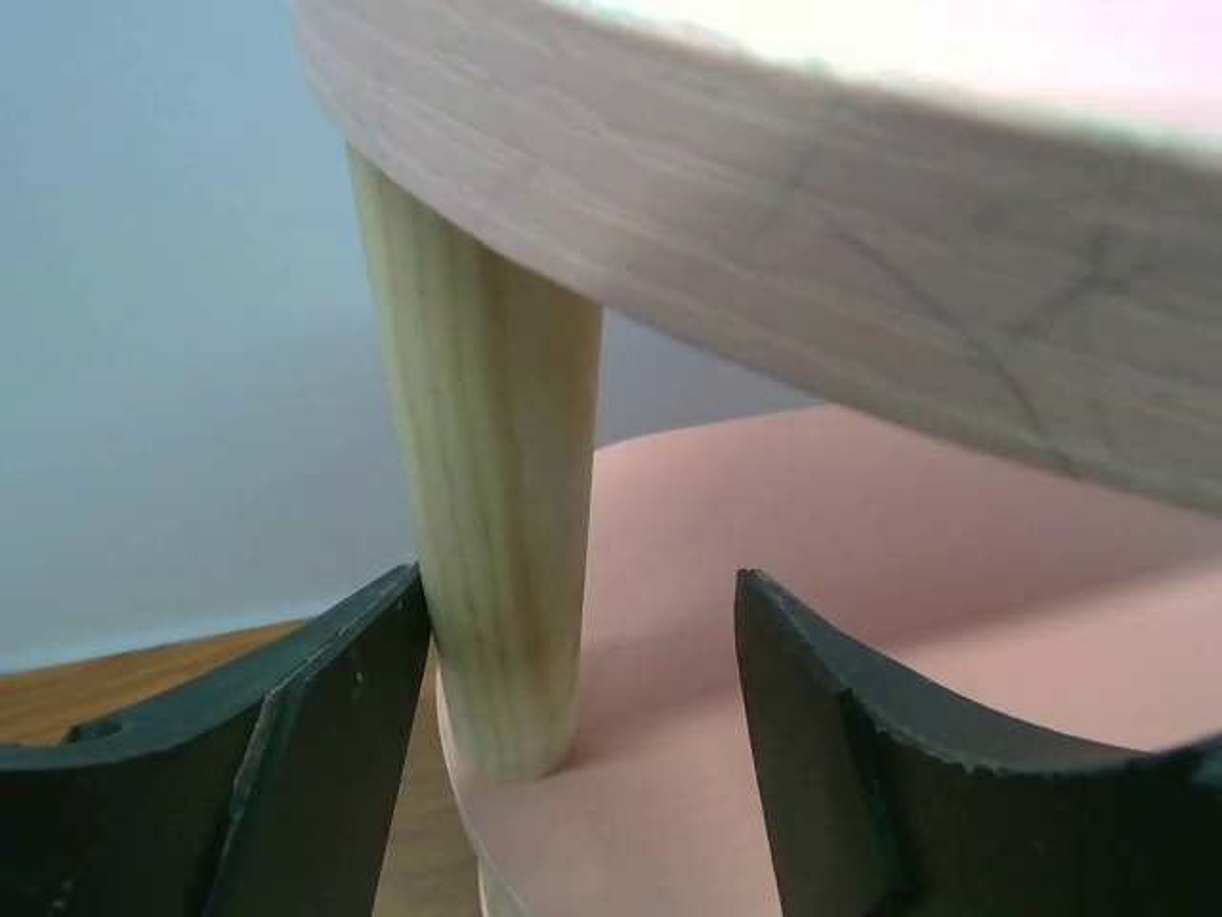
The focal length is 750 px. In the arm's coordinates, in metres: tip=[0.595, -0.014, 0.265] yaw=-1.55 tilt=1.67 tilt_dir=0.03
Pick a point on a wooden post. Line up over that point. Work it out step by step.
Wooden post: at (489, 348)
Going straight down, the gripper lands at: (578, 707)
Offset right in the picture ≈ -0.012 m
Offset up in the picture ≈ -0.019 m (as if seen from straight overhead; perspective puts the point's pixel above the landing spot)
Picture right, in the arm's axes = (cos(yaw), sin(yaw)) = (cos(-1.55), sin(-1.55)) = (0.021, -1.000)
Picture up, in the arm's axes = (-sin(yaw), cos(yaw)) = (1.000, 0.021)
Move = offset right × picture right + offset up × picture up = -0.012 × (0.021, -1.000) + (-0.019) × (1.000, 0.021) = (-0.019, 0.012) m
New position = tip + move = (0.595, -0.014) + (-0.019, 0.012) = (0.576, -0.002) m
Length of the move = √((-0.019)² + 0.012²) = 0.022 m
Lined up before the move (within 0.02 m)? 0.022 ≥ 0.02, so no
